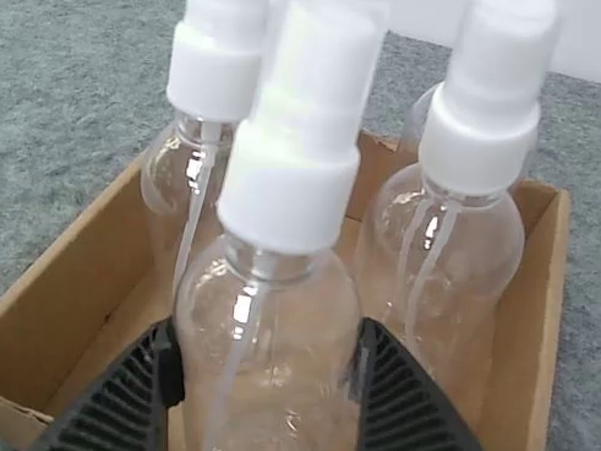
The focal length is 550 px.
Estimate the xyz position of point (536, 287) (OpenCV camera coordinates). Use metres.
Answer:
(0.080, 0.021, 0.189)

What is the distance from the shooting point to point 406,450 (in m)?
0.09

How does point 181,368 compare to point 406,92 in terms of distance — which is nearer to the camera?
point 181,368

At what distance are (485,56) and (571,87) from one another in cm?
28.4

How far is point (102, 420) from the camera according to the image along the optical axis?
3.65 inches

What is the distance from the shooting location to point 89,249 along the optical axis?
0.19 m

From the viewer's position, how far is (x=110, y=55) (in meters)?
0.34

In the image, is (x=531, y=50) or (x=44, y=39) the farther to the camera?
(x=44, y=39)

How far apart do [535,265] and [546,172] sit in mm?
111

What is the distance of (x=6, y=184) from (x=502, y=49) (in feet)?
0.78

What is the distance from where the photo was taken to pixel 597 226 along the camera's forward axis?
10.55 inches

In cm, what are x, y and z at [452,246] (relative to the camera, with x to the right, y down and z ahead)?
(3.8, 0.5, 13.7)

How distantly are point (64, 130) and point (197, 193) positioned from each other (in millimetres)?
171

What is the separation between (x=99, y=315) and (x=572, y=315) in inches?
7.52

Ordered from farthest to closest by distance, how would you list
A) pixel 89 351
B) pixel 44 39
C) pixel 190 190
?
pixel 44 39
pixel 89 351
pixel 190 190

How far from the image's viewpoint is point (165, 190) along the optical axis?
154 millimetres

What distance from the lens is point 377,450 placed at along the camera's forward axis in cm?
8.9

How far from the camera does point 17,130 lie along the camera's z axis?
0.28 metres

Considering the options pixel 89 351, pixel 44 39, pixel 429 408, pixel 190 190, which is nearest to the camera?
pixel 429 408

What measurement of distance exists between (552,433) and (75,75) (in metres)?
0.30

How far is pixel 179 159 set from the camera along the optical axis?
0.487 ft

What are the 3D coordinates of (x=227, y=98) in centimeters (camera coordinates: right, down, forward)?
(-1.7, -3.0, 13.1)
